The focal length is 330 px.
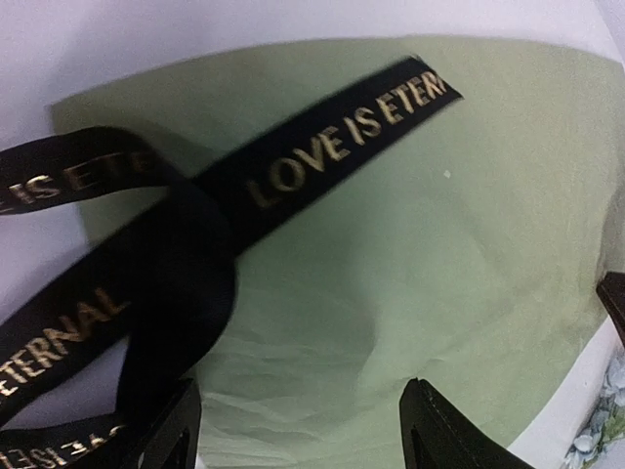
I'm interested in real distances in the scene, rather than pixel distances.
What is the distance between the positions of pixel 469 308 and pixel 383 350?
4.9 centimetres

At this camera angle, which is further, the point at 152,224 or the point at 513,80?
the point at 513,80

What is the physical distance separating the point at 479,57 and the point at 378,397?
158mm

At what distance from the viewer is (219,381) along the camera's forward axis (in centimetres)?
9.3

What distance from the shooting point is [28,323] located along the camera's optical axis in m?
0.066

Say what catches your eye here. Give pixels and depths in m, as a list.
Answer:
- paper (420,283): 0.121 m
- ribbon (332,148): 0.103 m

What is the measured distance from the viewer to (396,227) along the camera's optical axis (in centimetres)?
11.4

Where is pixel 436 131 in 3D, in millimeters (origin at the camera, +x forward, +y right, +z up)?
(119, 51, 38)

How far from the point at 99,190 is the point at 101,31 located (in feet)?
0.162

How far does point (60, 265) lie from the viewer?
0.072 metres

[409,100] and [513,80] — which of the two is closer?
[409,100]

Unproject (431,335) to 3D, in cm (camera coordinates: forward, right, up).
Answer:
(12.7, 5.3, -4.5)

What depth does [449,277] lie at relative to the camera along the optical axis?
5.02 inches

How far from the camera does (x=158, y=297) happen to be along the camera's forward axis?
0.081 metres

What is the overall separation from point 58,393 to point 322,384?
0.088m

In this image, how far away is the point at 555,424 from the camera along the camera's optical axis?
231mm

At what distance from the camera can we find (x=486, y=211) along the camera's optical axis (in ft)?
0.439

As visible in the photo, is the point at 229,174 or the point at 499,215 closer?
the point at 229,174
